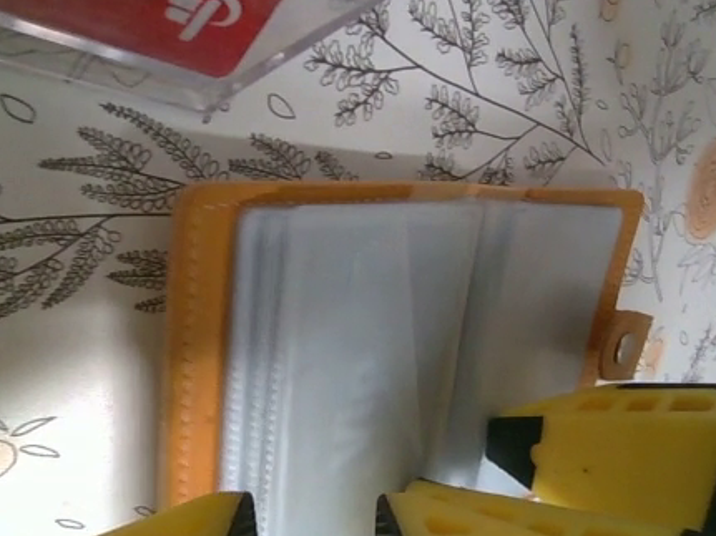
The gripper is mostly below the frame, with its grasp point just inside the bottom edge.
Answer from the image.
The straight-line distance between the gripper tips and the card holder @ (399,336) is 0.060 metres.
